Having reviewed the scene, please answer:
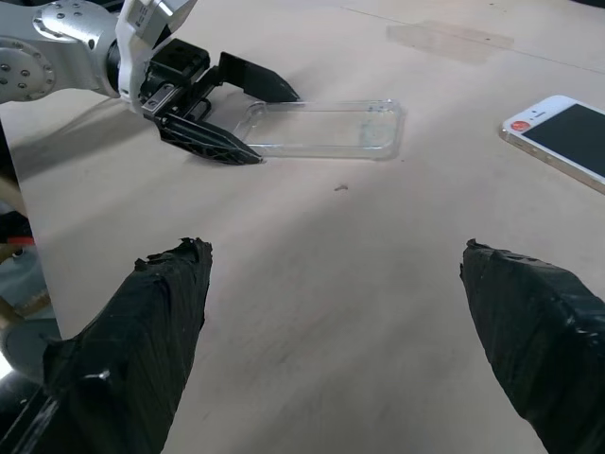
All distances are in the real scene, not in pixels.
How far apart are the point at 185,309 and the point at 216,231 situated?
0.463ft

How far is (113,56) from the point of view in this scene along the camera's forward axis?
0.259 meters

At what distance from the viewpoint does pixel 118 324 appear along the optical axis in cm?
6.1

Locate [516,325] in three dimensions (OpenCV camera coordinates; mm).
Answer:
(44, 20, 75)

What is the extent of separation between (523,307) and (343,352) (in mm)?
97

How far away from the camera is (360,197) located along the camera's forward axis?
0.219m

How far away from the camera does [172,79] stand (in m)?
0.269

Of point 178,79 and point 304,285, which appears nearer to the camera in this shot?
point 304,285

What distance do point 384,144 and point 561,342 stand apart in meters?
0.200

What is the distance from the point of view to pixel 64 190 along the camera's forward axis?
0.881 ft

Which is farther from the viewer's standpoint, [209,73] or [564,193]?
[209,73]

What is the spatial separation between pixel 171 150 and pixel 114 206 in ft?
0.189

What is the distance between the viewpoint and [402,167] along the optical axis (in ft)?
0.755

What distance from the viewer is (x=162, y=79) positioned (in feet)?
0.880

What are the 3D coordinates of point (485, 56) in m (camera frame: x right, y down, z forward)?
(0.154, -0.140, 0.302)

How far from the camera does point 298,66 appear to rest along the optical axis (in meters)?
0.331

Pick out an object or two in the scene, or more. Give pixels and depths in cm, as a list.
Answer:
- phone [563, 138]: 22.0 cm

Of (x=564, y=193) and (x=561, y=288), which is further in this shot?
(x=564, y=193)
